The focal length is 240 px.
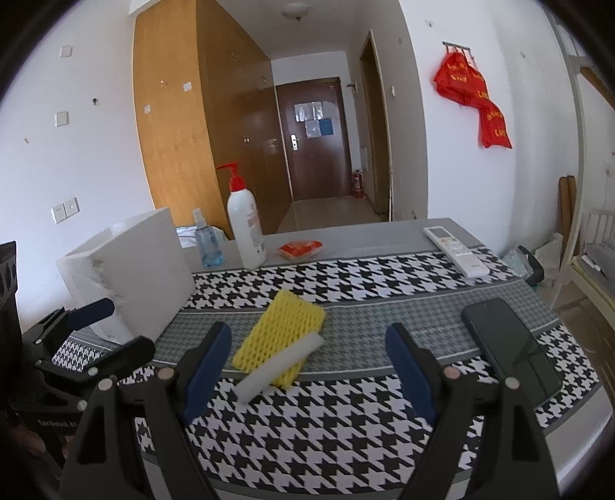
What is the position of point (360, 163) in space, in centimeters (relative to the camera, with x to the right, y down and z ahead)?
(84.5, -159.3, 351.4)

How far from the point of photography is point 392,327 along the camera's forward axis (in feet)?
0.353

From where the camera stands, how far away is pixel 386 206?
8.962ft

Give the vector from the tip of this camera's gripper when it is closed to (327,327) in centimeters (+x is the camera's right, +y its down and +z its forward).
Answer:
(2.2, 4.3, 14.7)

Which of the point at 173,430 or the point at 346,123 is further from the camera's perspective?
the point at 346,123

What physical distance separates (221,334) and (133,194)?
1.676 metres

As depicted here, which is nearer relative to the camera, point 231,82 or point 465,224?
point 465,224

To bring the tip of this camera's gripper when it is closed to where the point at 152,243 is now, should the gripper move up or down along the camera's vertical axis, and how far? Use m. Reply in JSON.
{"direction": "up", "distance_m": 0.063}

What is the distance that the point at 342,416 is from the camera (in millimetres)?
173

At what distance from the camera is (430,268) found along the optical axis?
350 mm

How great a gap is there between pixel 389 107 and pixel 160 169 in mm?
1791

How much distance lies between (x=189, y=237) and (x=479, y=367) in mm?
1530

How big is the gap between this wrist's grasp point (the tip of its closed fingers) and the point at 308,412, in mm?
112

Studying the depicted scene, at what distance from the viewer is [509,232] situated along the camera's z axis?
1.218 meters

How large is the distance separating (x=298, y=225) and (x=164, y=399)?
2.821 metres

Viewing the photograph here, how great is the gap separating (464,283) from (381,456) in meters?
0.275

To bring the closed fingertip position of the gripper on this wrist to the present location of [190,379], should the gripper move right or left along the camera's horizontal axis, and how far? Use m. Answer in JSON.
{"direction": "left", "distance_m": 0.044}

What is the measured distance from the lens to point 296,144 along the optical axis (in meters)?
3.453

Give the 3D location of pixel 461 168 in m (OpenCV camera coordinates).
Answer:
(0.896, -0.543, 1.081)

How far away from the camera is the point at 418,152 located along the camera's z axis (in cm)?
120.1

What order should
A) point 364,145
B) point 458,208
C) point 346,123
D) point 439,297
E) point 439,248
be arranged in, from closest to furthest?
point 439,297
point 439,248
point 458,208
point 364,145
point 346,123

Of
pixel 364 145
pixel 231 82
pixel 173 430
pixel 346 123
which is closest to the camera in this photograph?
pixel 173 430

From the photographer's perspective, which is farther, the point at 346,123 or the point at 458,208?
the point at 346,123

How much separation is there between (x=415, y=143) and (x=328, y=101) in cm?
258.9

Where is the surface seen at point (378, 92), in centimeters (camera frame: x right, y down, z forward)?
(78.4, -188.5, 204.7)

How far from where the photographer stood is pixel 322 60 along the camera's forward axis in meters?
2.705

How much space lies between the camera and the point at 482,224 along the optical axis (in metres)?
1.223
